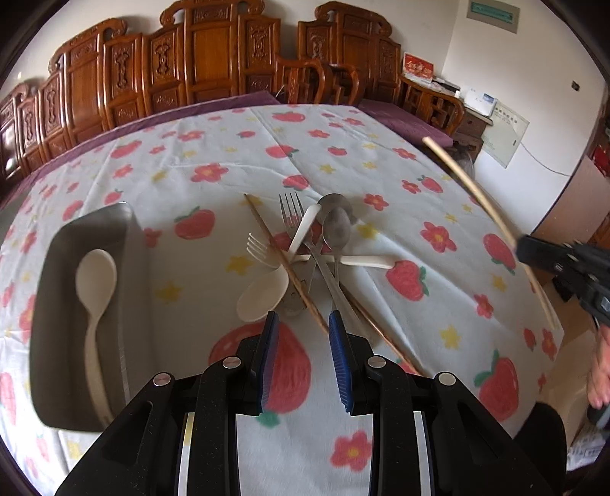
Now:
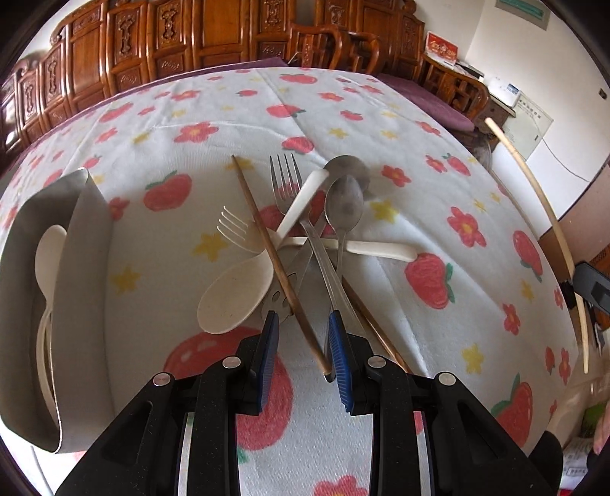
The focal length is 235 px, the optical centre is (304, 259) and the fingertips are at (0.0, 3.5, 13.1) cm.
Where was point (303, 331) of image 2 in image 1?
[316, 319]
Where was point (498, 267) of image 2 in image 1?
[468, 266]
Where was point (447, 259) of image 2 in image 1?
[421, 263]
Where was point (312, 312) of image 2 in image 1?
[321, 305]
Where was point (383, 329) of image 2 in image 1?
[373, 317]
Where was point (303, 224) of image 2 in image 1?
[307, 245]
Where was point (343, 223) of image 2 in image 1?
[337, 243]
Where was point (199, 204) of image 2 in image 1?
[224, 233]
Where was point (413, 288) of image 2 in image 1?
[393, 286]
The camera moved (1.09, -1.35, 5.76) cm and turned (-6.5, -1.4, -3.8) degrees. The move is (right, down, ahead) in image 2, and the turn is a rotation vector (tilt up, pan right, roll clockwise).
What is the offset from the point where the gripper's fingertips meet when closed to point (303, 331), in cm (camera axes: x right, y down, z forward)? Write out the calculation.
Same point in image 1: (316, 319)
Lens distortion: small
Corrected for the turn = (316, 319) rotated by (6.5, 1.4, 3.8) degrees = (318, 292)
Parallax in y = 292 − 331 = -39 px
Pixels from centre = 292 − 259 = 33 px
Depth = (focal length × move down − pixels from centre × move ahead) / parallax = (235 × (-1.35) − 33 × 5.76) / (-39) = (-317.25 − 190.08) / (-39) = -507.33 / (-39) = 13.0 cm
Right of the camera = (x − centre x) × depth / focal length = (303 − 304) × 13.0 / 235 = -0.1 cm
Down from the camera = (y − centre y) × depth / focal length = (331 − 259) × 13.0 / 235 = 4.0 cm
From the fingertips = (right, down, depth) − fingertips = (-0.1, 4.0, 13.0) − (0.0, 3.5, 13.1) = (-0.1, 0.5, -0.1) cm
Would closing now pinch that exact spot? yes
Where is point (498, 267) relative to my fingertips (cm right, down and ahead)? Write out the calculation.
Same point in image 1: (468, 266)
Lens distortion: too large to triangulate
Estimated depth ≈ 19.0 cm
Right of the camera ≈ 21.0 cm
Down from the camera ≈ 0.8 cm
From the fingertips = (right, down, depth) − fingertips = (21.0, 0.8, 19.0) − (0.0, 3.5, 13.1) = (21.0, -2.7, 5.9) cm
Would closing now pinch that exact spot? no
